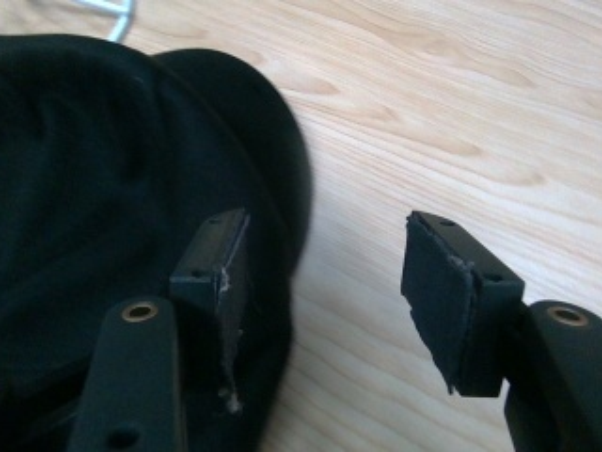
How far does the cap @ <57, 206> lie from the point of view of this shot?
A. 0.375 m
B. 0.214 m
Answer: B
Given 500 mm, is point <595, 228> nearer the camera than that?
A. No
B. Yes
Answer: B
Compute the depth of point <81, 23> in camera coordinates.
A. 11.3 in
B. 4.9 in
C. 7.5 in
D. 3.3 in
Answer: A
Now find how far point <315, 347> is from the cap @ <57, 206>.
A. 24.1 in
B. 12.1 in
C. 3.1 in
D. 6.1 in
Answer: D
